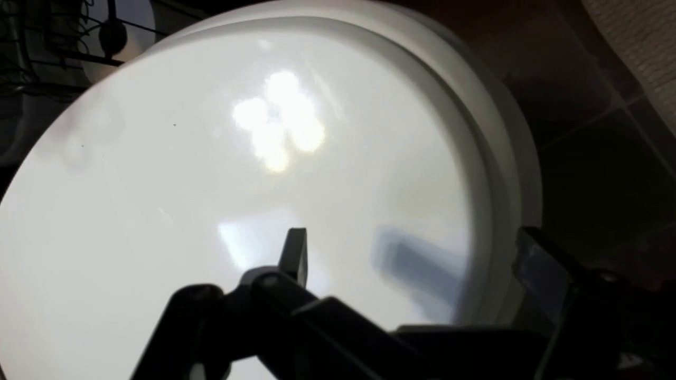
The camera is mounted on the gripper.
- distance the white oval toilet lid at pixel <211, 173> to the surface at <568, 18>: 18.8 inches
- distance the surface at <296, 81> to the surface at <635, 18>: 17.8 inches
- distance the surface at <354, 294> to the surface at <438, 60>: 5.0 inches
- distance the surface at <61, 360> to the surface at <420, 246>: 12.1 inches
